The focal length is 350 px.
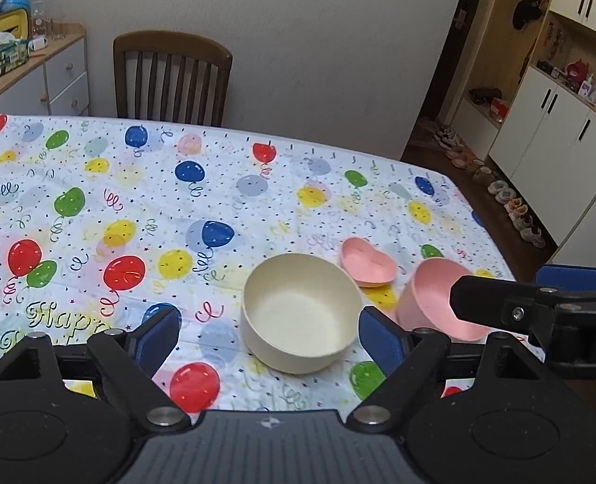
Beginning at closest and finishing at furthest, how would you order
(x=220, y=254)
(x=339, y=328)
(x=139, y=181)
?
(x=339, y=328)
(x=220, y=254)
(x=139, y=181)

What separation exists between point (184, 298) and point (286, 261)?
109mm

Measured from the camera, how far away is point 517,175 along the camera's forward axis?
6.903ft

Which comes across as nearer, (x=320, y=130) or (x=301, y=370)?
(x=301, y=370)

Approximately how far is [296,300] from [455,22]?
3087 mm

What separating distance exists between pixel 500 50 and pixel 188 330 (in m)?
3.271

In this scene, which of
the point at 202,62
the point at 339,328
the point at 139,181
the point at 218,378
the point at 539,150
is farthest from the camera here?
the point at 539,150

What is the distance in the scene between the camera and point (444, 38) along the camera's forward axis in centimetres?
106.6

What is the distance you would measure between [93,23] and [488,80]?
301.4 centimetres

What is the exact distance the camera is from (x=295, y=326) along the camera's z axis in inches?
13.73

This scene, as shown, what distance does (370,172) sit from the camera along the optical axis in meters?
0.594

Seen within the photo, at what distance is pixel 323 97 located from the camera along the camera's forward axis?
3.989 feet

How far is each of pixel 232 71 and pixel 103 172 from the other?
2.739 feet

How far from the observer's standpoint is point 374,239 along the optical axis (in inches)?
18.69

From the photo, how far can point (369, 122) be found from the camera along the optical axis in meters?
1.309

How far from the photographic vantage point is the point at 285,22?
100.5 centimetres

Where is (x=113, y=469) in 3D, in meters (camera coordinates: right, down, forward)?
(-0.028, 0.037, 0.042)

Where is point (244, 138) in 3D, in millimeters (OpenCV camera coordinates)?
(-92, -179, 586)

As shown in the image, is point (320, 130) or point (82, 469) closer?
point (82, 469)

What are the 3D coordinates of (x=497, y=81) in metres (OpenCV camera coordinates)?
(1.822, -1.406, 2.556)

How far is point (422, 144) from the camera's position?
2.597 m

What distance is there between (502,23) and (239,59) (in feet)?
8.337

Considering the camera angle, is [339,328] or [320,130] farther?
[320,130]
